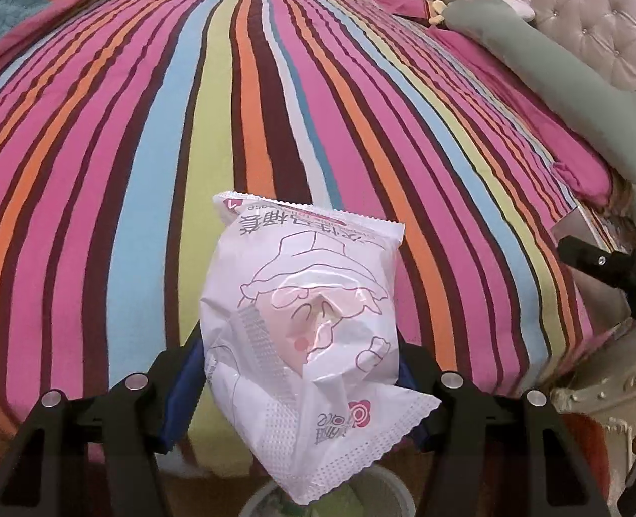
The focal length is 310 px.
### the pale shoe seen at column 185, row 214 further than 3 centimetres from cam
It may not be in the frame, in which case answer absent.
absent

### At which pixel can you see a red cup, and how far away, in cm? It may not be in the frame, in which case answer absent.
absent

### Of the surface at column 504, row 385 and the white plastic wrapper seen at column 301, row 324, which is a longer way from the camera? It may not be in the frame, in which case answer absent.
the surface at column 504, row 385

